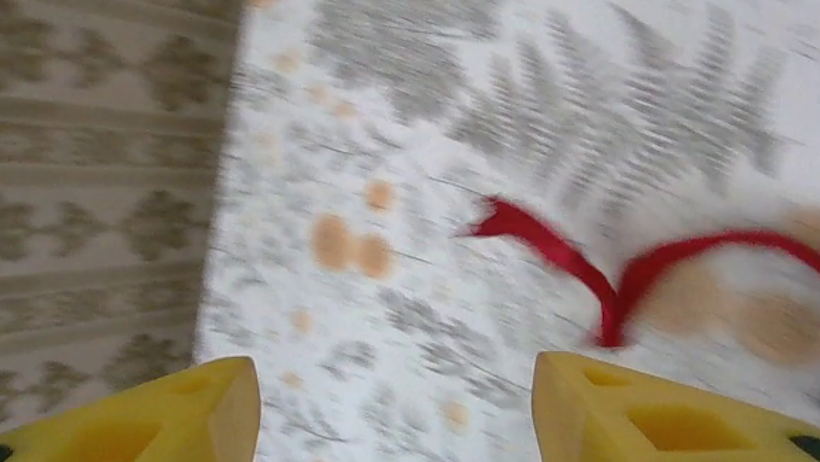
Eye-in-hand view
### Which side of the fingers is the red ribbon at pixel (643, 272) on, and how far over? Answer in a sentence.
The left-right offset of the red ribbon at pixel (643, 272) with respect to the end effector is 11.4 centimeters right.

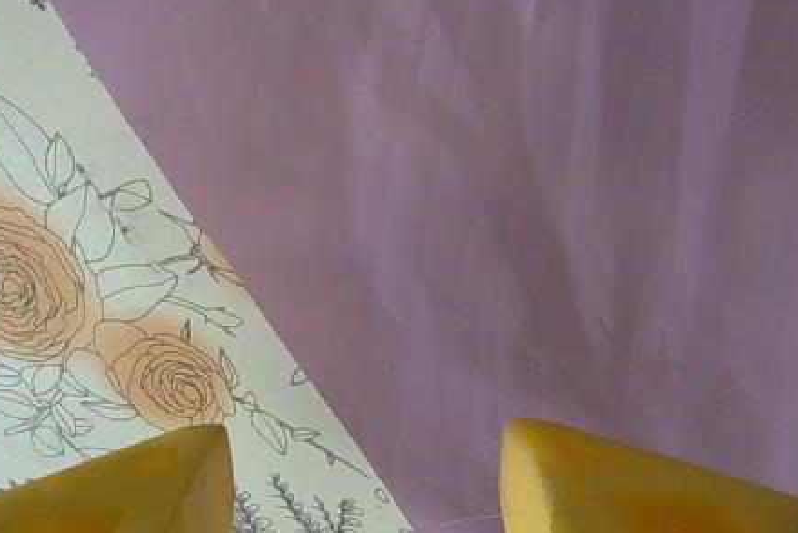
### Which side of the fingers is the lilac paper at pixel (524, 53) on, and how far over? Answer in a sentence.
The left-right offset of the lilac paper at pixel (524, 53) with respect to the end effector is 2.6 centimeters right.

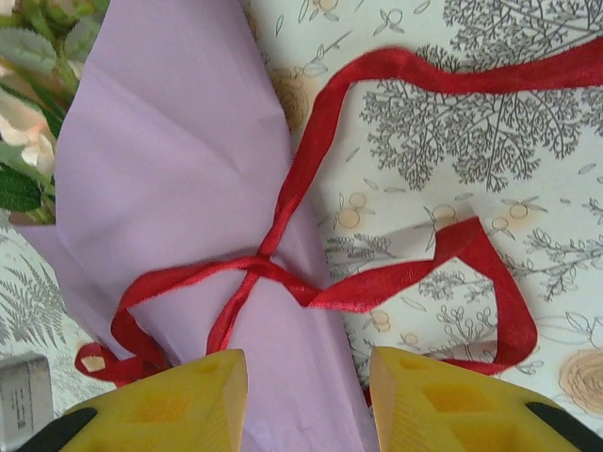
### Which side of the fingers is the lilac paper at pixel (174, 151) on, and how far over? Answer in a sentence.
The left-right offset of the lilac paper at pixel (174, 151) with respect to the end effector is 6.3 centimeters left.

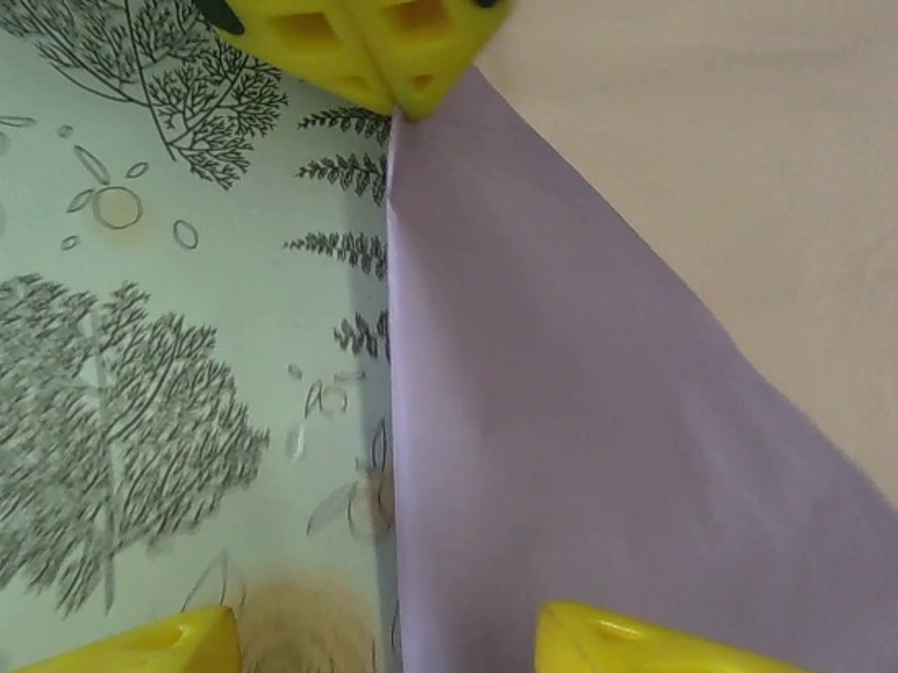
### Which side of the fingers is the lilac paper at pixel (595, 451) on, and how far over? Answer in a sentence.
The left-right offset of the lilac paper at pixel (595, 451) with respect to the end effector is 5.1 centimeters right.

